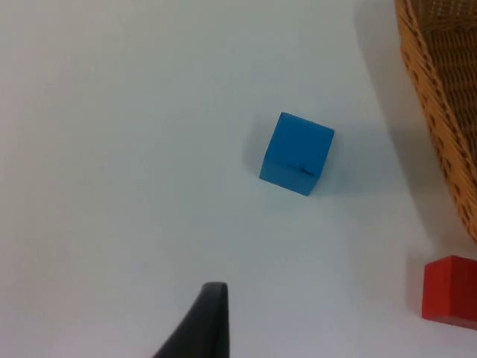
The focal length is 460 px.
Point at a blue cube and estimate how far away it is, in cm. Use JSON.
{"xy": [299, 147], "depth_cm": 38.2}
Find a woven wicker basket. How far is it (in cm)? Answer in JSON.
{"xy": [437, 29], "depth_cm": 48.3}
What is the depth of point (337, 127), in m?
0.446
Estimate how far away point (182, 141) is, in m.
0.429
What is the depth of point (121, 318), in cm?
37.0
